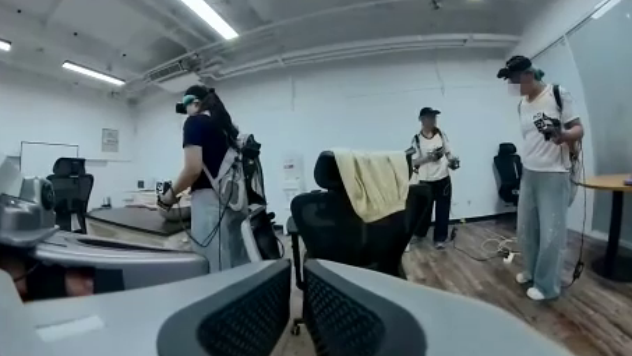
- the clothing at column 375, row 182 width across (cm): 17.6
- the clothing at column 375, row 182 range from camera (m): 0.525
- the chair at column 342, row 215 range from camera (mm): 706
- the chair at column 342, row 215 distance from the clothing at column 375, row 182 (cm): 23.4
